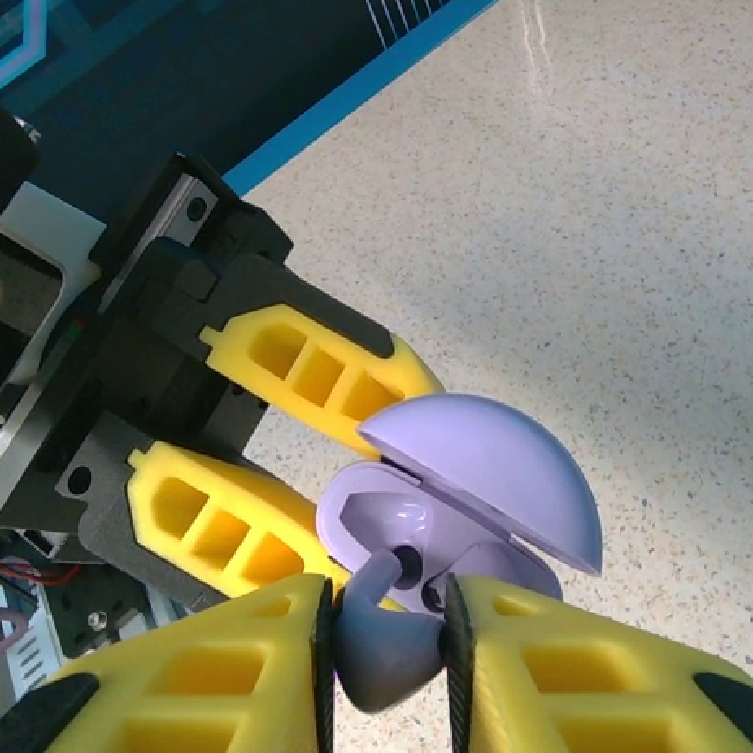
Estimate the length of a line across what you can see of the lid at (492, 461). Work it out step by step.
True size ≈ 3.8 cm
Endpoints: (387, 408), (597, 515)
Size in the image = √((597 - 387)² + (515 - 408)²) = 236 px
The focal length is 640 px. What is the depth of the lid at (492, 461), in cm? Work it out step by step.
Depth = focal length · true size / size in the image = 640 · 3.8 / 236 = 10.3 cm
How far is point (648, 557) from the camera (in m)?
0.373
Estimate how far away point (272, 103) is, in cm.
75.0
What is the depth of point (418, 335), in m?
0.520
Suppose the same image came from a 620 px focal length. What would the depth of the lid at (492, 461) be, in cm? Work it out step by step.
Depth = focal length · true size / size in the image = 620 · 3.8 / 236 = 10.0 cm
